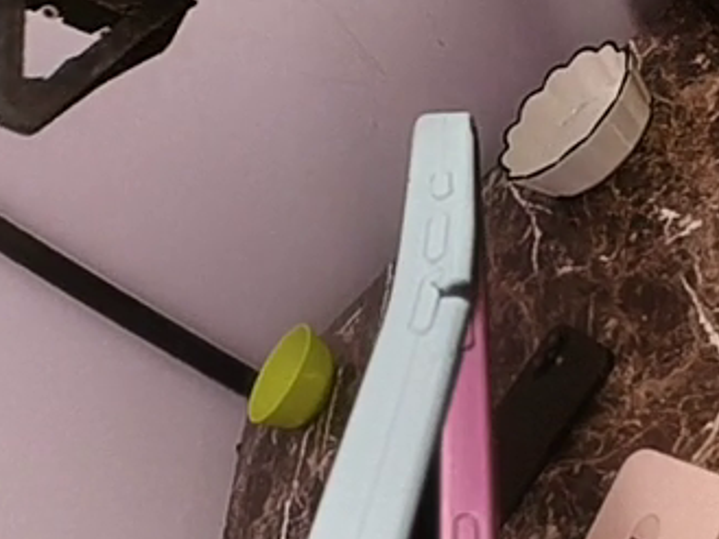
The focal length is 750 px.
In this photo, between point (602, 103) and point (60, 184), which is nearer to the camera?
point (602, 103)

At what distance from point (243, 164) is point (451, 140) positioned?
0.726 m

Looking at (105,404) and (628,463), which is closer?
(628,463)

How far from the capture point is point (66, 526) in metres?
0.726

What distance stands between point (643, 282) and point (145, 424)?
65.2 centimetres

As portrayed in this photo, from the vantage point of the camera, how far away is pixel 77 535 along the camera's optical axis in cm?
72.6

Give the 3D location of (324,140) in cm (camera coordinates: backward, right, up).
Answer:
(-81.6, -3.9, 14.1)

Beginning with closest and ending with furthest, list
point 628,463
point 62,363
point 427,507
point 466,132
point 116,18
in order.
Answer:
point 427,507
point 466,132
point 116,18
point 628,463
point 62,363

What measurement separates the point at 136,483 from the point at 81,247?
312mm

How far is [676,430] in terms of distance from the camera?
0.351 metres

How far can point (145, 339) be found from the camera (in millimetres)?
974

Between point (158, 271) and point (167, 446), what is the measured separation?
221 mm

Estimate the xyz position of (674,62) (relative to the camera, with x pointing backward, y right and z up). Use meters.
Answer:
(-0.551, 0.247, 0.172)

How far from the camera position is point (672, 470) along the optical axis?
324 millimetres

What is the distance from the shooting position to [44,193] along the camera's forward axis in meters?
0.885

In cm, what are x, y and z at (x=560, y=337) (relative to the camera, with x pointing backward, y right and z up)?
(-47.2, 13.0, -4.3)

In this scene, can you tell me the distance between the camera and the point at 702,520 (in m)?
0.293

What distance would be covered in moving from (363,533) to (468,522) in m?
0.013

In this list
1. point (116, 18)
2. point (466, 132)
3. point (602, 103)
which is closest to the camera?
point (466, 132)

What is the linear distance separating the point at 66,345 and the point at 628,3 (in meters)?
0.749

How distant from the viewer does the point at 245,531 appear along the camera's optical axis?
2.454 feet

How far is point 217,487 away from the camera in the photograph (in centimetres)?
88.6
